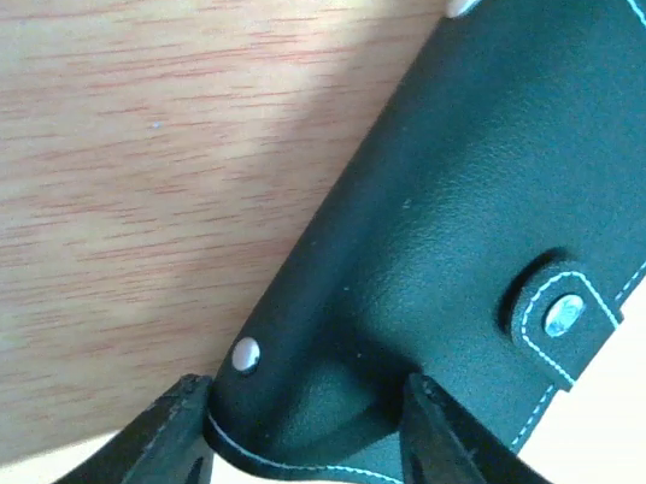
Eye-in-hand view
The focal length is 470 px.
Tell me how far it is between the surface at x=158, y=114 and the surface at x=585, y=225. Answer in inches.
About 3.3 inches.
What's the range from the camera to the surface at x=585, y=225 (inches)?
About 3.7 inches.
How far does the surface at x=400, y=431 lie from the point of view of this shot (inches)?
About 3.6 inches.
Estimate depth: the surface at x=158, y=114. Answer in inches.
About 3.1 inches.
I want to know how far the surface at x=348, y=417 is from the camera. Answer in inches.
About 3.4 inches.
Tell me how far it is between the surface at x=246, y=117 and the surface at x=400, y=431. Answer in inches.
About 2.6 inches.
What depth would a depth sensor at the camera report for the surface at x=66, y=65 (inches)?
About 2.8 inches.
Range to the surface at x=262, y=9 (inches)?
About 3.2 inches.
